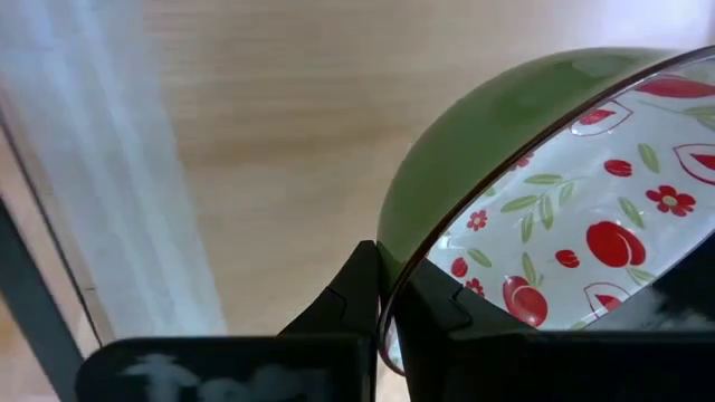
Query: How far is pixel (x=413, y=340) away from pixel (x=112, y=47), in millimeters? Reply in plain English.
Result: Looks like 137 millimeters.
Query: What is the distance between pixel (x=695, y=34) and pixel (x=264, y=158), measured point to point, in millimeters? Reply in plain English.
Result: approx 270 millimeters
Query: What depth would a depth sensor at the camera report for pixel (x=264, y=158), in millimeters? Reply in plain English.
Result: 156 millimeters, roughly.
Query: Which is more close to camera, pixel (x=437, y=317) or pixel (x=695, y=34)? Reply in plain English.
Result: The nearer one is pixel (x=437, y=317).
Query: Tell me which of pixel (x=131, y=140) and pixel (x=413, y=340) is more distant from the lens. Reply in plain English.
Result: I'd go with pixel (x=131, y=140).
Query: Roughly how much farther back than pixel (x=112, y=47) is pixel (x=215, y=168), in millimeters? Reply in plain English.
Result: Pixel (x=215, y=168) sits 26 millimeters further back.
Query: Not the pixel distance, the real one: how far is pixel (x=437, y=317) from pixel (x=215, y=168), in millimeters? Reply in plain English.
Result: About 119 millimeters, straight-line.
